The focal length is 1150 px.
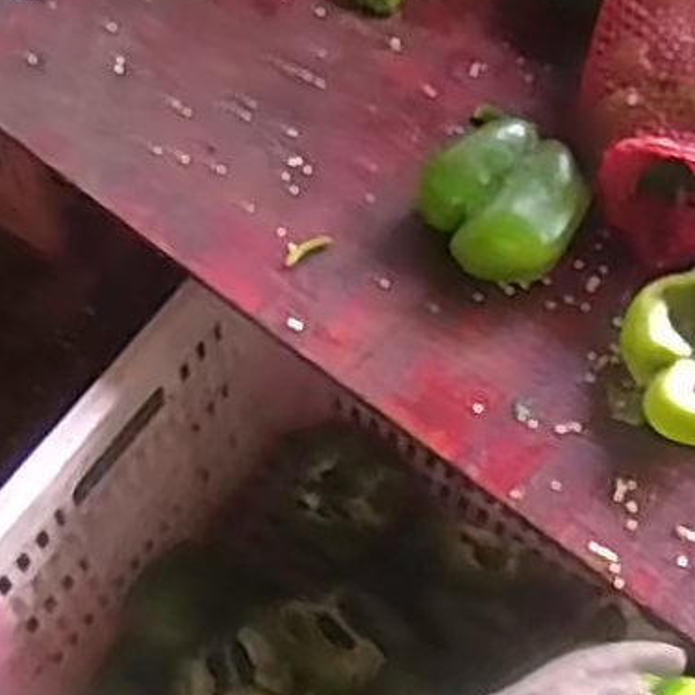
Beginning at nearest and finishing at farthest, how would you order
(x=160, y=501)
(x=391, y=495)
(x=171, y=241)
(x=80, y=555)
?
(x=171, y=241)
(x=80, y=555)
(x=160, y=501)
(x=391, y=495)

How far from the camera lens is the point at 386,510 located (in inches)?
33.17

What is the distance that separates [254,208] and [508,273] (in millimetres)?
135

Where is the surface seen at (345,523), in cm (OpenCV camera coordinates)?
(-0.2, 12.8, 82.6)

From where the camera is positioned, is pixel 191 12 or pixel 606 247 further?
pixel 191 12

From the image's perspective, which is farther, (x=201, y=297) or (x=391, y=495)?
(x=391, y=495)

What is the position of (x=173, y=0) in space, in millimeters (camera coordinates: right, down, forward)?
(-102, -200, 686)

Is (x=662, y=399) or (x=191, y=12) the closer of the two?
(x=662, y=399)

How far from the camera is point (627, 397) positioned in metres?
0.553

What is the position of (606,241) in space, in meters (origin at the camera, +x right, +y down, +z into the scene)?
(0.133, -0.053, 0.607)

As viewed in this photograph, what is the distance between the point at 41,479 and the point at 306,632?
0.242 meters

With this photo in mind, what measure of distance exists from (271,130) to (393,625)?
360 mm

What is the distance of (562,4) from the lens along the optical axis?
0.684 m

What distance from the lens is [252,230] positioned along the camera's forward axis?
0.597m

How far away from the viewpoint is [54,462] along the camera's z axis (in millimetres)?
584

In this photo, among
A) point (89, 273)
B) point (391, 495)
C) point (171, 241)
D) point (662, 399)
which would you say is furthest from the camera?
point (89, 273)

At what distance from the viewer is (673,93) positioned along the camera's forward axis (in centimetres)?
56.0

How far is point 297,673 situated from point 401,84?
376mm

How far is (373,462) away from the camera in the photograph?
2.768 feet

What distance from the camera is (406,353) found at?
559mm

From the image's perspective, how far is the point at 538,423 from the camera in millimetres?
547

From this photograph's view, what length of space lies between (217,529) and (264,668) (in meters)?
0.123

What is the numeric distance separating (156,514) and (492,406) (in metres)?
0.299
